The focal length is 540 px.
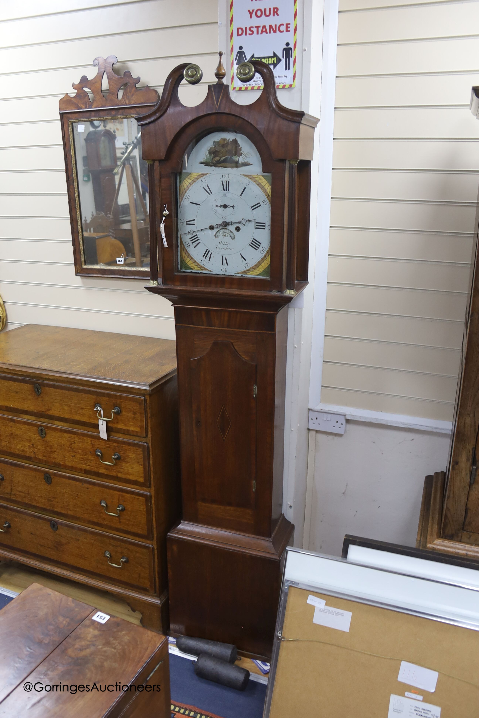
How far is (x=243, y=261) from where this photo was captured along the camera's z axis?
166 cm

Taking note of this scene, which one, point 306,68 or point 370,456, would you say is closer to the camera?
point 306,68

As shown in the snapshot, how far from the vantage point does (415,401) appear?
6.91 ft

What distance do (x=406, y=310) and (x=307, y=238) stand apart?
0.52m

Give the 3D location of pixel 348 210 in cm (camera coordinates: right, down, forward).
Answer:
(41, -56, 201)

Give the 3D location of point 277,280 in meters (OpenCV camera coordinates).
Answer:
(0.11, -0.24, 1.62)

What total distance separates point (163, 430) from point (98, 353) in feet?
1.53

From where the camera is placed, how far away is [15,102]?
2398 millimetres

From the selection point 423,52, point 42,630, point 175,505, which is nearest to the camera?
point 42,630

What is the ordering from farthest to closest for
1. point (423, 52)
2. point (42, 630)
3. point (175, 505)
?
1. point (175, 505)
2. point (423, 52)
3. point (42, 630)

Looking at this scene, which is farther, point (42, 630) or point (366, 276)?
point (366, 276)

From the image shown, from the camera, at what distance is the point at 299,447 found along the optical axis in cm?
213

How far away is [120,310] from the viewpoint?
246cm

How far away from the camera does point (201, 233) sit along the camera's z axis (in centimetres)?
168

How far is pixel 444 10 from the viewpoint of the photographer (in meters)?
1.74

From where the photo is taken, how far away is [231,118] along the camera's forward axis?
5.05 feet

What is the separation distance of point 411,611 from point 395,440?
0.76 meters

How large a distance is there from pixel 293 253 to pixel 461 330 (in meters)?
0.78

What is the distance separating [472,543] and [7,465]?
1830 mm

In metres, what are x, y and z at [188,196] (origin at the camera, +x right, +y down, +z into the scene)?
(-0.16, -0.50, 1.67)

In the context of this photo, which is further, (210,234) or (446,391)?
(446,391)

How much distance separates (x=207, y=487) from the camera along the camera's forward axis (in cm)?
196

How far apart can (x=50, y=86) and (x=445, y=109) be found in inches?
63.9
